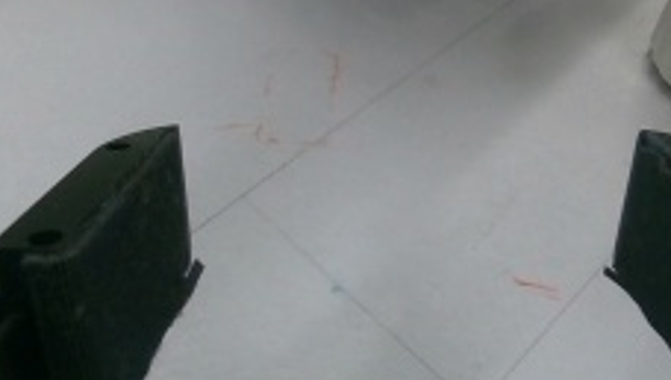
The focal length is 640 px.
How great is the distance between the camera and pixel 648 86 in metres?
0.230

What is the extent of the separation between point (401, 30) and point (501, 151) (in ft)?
0.213

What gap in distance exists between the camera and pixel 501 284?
0.182m

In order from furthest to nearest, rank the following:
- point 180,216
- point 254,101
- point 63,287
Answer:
point 254,101, point 180,216, point 63,287

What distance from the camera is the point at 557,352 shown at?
0.169 meters

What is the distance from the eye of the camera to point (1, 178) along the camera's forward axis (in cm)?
20.0

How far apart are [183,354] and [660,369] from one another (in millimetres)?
128

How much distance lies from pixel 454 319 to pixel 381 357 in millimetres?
24

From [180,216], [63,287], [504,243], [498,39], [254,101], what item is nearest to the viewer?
[63,287]

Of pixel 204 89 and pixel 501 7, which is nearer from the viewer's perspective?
pixel 204 89

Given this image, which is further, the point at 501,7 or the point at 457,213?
the point at 501,7

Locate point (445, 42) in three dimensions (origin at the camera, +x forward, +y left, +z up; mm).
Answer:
(240, -41, 55)

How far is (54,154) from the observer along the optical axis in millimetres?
206

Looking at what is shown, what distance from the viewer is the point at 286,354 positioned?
0.168m

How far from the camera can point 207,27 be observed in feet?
0.797

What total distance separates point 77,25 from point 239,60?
0.207 ft

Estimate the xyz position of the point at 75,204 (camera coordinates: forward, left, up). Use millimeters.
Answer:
(84, 34, -2)

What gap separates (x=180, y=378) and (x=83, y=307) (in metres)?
0.095

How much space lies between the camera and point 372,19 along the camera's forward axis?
247mm

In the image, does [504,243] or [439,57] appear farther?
[439,57]

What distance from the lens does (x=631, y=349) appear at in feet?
0.556

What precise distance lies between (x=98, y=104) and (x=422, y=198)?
0.113m

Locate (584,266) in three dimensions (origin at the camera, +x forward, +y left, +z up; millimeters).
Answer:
(185, -74, -23)
